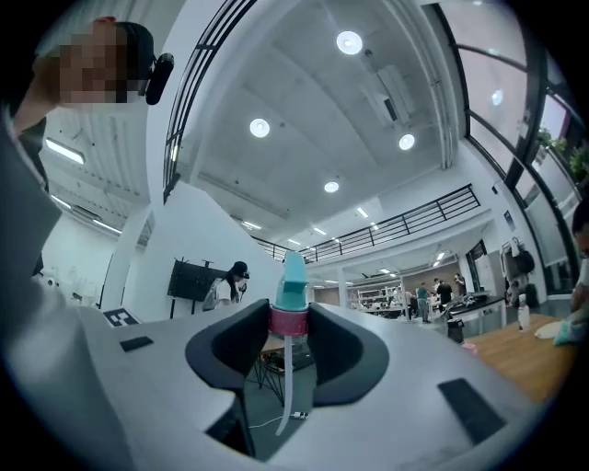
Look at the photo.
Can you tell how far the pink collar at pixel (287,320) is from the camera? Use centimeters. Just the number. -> 9
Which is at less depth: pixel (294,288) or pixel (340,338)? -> pixel (340,338)
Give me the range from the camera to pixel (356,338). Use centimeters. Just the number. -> 6
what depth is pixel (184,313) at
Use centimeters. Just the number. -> 190
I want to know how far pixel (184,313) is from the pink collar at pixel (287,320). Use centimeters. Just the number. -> 295
